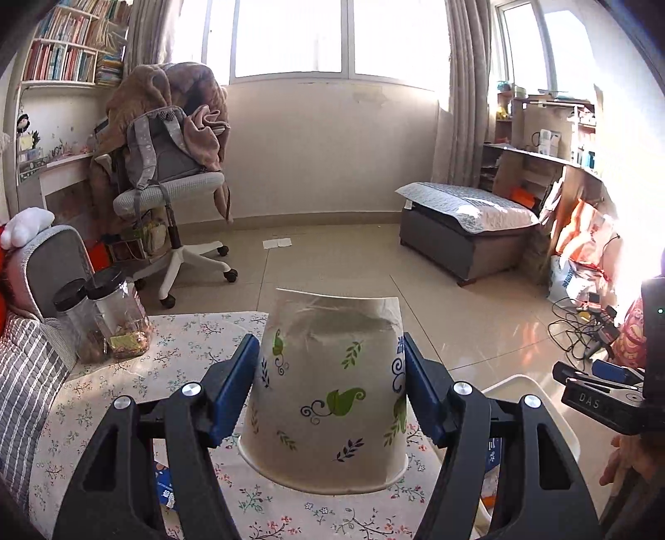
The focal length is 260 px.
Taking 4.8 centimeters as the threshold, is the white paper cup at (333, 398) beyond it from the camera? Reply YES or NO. YES.
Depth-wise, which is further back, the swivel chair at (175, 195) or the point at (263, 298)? point at (263, 298)
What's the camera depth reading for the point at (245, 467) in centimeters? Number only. 23.6
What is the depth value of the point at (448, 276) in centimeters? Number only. 115.7
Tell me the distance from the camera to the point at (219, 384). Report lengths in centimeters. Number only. 7.6
